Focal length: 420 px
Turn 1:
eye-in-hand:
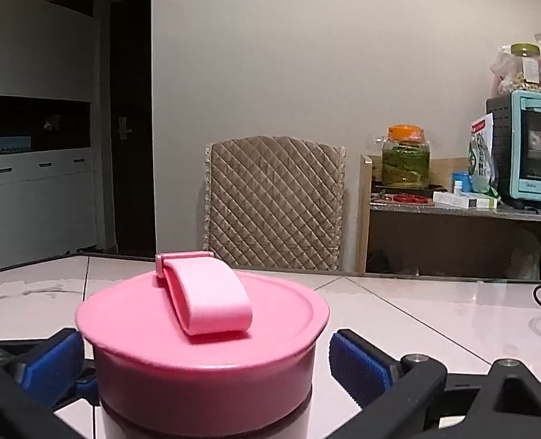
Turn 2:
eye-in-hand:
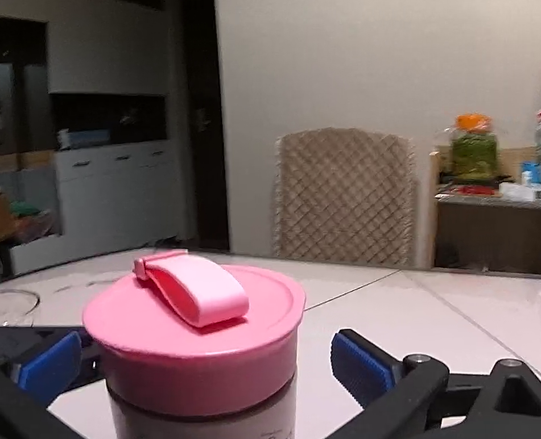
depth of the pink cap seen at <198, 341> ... 13.3 cm
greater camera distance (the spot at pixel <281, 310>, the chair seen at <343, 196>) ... the chair seen at <343, 196>
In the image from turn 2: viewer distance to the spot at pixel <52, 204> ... 216.3 cm
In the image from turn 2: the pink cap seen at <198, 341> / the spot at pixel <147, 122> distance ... 314.2 cm
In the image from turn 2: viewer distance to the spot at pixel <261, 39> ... 138.4 cm
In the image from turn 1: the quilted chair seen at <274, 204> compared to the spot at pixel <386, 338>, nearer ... the spot at pixel <386, 338>
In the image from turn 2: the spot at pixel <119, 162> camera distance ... 260.3 cm
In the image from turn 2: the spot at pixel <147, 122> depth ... 304.4 cm
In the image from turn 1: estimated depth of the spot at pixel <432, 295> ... 54.0 cm
